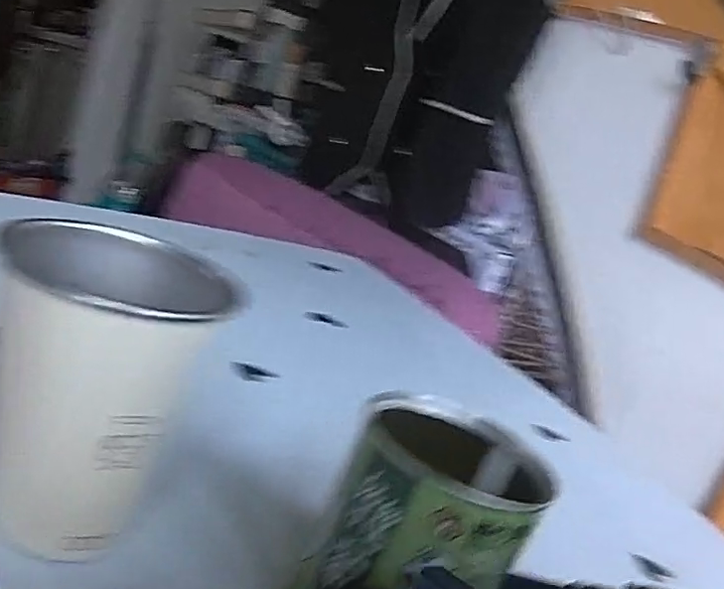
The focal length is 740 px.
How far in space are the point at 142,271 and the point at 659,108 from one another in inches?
29.77

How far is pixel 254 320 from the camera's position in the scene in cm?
57.9

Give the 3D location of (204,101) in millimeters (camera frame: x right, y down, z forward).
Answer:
(-427, -554, 2030)

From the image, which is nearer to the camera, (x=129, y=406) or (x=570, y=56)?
(x=129, y=406)

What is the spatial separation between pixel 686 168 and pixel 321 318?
49.5cm

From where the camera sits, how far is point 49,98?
3.250 meters

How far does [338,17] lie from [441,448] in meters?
1.146

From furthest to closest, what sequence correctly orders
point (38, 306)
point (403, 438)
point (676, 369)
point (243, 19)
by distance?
point (243, 19)
point (676, 369)
point (403, 438)
point (38, 306)

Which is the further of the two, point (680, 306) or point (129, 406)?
point (680, 306)

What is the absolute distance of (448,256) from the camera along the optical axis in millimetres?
1078

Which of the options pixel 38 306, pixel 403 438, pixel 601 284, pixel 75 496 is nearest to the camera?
pixel 38 306

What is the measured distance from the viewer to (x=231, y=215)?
1235 mm

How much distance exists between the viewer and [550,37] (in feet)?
3.218

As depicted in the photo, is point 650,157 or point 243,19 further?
point 243,19

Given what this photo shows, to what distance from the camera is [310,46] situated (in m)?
1.728

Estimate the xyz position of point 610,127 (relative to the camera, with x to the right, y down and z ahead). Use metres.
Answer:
(0.320, -0.215, 0.895)

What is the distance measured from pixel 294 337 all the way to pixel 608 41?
0.626 meters

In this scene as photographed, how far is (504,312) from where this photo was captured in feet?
3.361

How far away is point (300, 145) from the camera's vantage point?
1.472 metres

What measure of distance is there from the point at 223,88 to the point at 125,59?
767 millimetres

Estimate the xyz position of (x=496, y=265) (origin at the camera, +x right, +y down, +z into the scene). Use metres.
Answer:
(0.187, -0.042, 1.026)

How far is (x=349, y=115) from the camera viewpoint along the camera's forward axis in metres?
1.229

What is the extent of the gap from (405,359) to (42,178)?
96.59 inches
